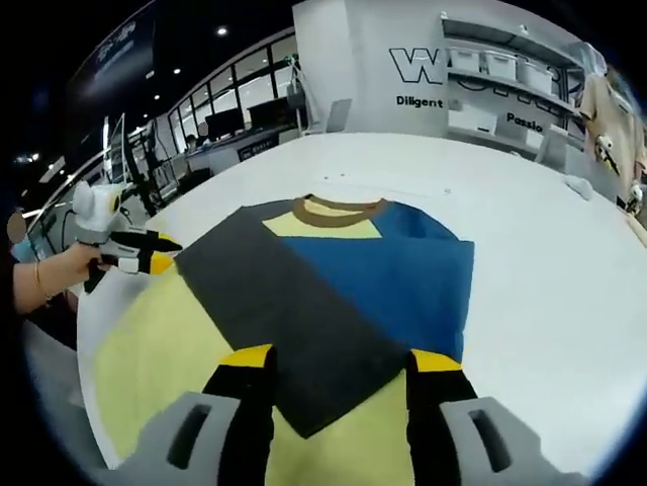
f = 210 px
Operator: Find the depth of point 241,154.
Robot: The depth is 1.828 m.
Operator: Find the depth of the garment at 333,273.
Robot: The depth is 0.194 m.
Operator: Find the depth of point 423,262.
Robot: The depth is 0.184 m.
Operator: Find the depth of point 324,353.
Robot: The depth is 0.136 m.
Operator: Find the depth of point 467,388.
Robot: The depth is 0.061 m.
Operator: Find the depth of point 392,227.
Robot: The depth is 0.233 m.
